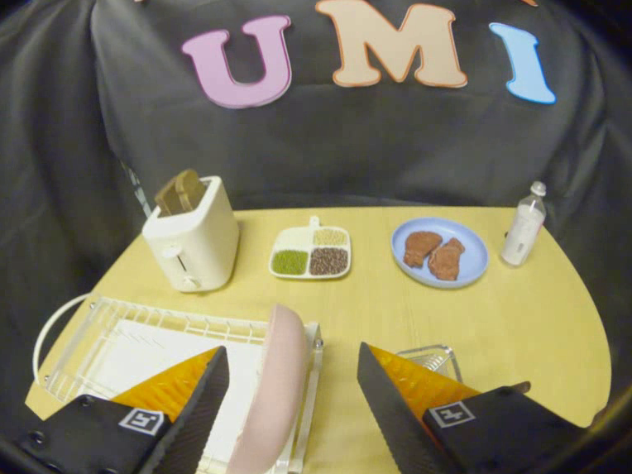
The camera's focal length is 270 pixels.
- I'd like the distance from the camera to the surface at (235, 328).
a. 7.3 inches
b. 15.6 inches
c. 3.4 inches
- b
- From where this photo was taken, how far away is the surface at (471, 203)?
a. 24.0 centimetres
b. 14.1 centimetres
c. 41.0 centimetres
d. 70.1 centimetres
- d
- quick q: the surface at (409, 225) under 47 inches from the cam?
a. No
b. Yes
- b
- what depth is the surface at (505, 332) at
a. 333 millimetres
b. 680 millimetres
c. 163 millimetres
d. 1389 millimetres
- a
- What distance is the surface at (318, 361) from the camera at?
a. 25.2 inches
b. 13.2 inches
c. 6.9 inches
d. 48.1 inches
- b
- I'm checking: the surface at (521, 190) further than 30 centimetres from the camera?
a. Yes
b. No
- a
